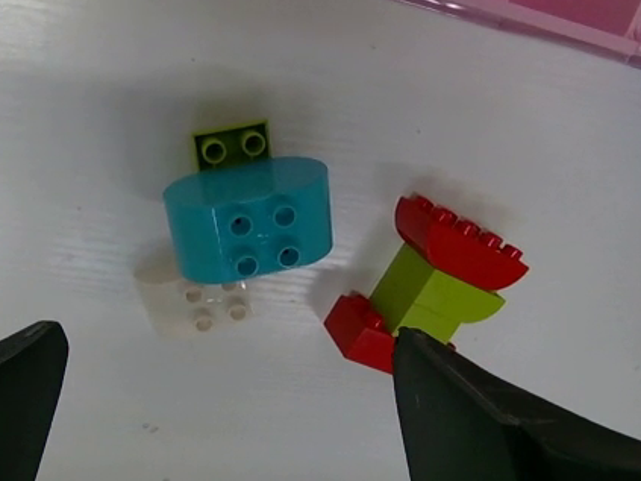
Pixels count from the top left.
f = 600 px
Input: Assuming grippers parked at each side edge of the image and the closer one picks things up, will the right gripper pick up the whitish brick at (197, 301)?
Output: No
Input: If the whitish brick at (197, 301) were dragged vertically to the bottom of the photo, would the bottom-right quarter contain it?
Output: No
